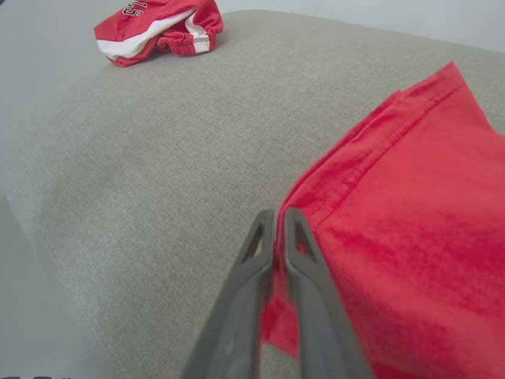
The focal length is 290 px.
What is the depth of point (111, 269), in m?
0.213
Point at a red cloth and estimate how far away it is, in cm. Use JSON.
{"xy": [501, 256], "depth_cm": 14.1}
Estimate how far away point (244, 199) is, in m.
0.217
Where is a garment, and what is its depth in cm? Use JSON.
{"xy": [172, 22], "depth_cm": 38.2}
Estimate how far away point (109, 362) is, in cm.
17.6
